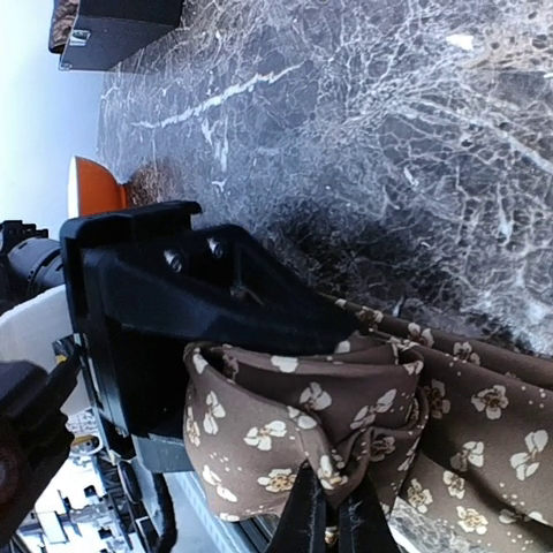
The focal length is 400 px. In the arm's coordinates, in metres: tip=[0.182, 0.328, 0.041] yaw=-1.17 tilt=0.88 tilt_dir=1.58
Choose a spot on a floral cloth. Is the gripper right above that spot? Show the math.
Floral cloth: at (283, 426)
Where the gripper would land: (410, 433)
Offset right in the image ≈ -0.001 m
Offset up in the image ≈ 0.020 m
Image right, in the arm's axes = (cos(yaw), sin(yaw)) = (cos(-1.17), sin(-1.17)) = (0.390, -0.921)
Image up, in the arm's axes = (-sin(yaw), cos(yaw)) = (0.921, 0.390)
Move = offset right × image right + offset up × image up = -0.001 × (0.390, -0.921) + 0.020 × (0.921, 0.390) = (0.018, 0.009) m
Goal = tip + move = (0.182, 0.328) + (0.018, 0.009) = (0.200, 0.337) m
Length of the move = √(0.018² + 0.009²) = 0.02012 m
Lined up (within 0.02 m)? 0.02012 ≥ 0.02, so no
